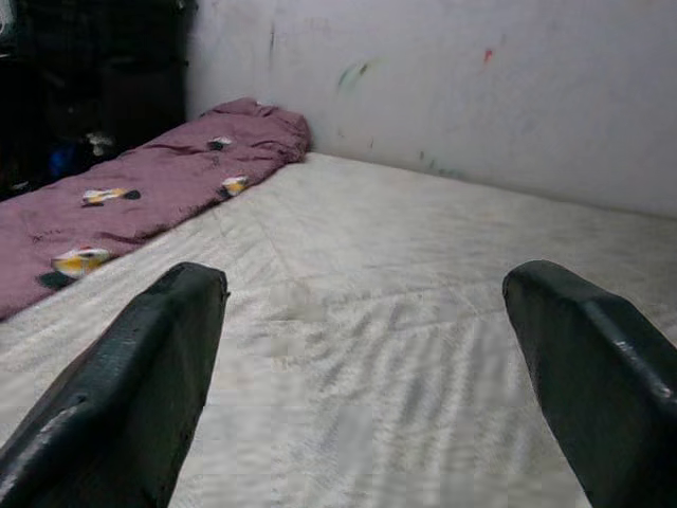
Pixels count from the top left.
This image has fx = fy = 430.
Looking through the camera, the surface at (305, 330) is about 69.4 cm away.
From the viewpoint of this photo, the surface at (374, 356) is 65.2 cm away.
From where the picture was taken, the surface at (470, 237) is about 101.0 cm away.
Between the surface at (359, 478) and the surface at (312, 22), the one that lies farther from the camera is the surface at (312, 22).
